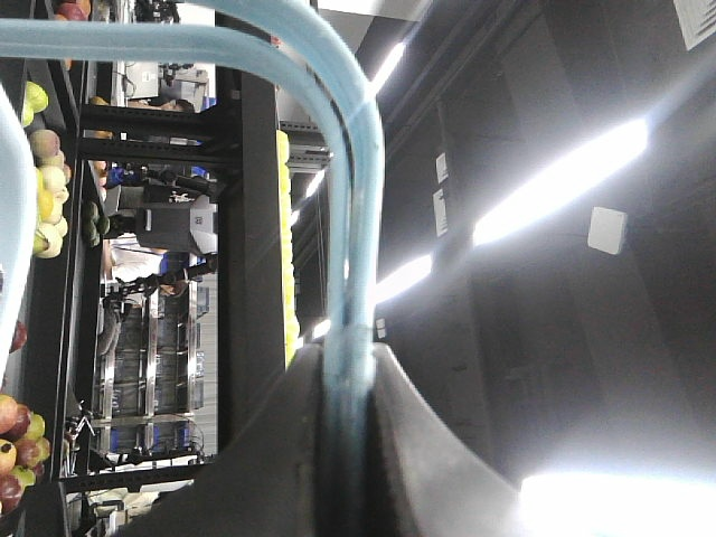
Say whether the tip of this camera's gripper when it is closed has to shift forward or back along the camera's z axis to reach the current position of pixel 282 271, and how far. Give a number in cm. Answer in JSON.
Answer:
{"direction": "forward", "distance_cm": 139.0}

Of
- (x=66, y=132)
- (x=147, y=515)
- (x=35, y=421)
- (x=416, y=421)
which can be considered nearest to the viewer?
(x=147, y=515)

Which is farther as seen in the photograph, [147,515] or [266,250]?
[266,250]

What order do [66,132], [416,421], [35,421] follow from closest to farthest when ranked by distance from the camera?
[416,421] < [35,421] < [66,132]

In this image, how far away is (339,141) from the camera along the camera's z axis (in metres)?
0.106

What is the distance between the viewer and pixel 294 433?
0.082 metres

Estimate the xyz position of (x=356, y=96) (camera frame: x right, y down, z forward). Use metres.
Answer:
(0.002, -0.027, 0.102)

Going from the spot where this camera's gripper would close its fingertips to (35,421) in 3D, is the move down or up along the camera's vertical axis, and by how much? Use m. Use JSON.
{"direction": "down", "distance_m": 0.385}

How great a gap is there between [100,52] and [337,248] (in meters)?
0.069

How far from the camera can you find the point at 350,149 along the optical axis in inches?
4.08

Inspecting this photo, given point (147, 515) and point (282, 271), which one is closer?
point (147, 515)

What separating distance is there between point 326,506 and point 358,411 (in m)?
0.018

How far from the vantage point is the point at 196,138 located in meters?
2.031

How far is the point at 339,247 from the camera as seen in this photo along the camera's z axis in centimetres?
10.3

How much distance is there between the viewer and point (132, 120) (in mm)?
1928

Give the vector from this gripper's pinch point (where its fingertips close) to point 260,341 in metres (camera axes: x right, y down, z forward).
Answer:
(-0.226, 0.229, 1.352)

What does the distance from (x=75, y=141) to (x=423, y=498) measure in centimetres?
195.0

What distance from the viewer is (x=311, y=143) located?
214.1cm

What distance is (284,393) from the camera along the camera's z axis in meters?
0.093

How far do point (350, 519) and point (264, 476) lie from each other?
3.4 centimetres

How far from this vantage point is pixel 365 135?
102 millimetres

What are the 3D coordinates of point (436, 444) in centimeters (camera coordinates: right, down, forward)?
(1.3, 2.9, 8.0)

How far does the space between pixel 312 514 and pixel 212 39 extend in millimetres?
91

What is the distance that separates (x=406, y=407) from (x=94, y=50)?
0.098 meters

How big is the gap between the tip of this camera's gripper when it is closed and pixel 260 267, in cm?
141.9

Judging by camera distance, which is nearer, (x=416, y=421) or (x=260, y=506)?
(x=260, y=506)

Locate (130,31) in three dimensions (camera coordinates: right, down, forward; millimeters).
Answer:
(-45, -45, 117)
